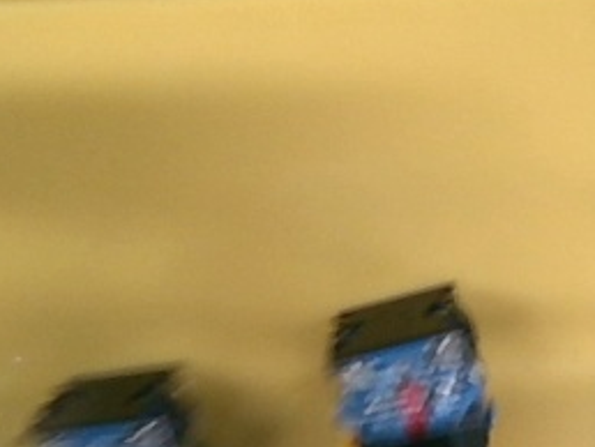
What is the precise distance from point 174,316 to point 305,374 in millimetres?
39

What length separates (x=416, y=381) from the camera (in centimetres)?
20.8

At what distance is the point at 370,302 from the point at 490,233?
0.120 feet

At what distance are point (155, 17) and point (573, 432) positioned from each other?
0.516ft

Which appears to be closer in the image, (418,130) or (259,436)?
(418,130)

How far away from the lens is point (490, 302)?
0.234 m

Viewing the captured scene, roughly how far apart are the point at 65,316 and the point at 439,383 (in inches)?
4.03

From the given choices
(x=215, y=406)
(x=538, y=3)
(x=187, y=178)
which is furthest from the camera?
(x=215, y=406)

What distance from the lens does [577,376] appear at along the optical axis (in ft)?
0.785

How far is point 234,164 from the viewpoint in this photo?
8.90 inches

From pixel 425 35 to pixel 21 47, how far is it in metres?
0.095

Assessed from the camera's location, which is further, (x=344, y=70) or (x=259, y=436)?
(x=259, y=436)

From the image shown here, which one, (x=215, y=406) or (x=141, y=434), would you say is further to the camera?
(x=215, y=406)

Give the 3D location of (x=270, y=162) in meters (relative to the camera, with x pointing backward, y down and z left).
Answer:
(-0.225, -0.015, 0.006)

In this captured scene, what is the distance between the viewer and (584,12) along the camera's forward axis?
207mm

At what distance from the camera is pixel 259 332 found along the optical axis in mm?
242

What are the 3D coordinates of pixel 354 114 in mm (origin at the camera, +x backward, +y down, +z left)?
(-220, -27, -14)

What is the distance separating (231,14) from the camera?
0.214m

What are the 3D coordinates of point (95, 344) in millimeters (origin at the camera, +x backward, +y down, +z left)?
(-246, 33, 54)

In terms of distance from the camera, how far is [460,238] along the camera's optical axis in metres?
0.229

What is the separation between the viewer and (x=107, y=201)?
23.1 centimetres

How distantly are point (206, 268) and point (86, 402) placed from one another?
46mm

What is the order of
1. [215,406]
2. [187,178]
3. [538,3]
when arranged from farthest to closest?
[215,406]
[187,178]
[538,3]
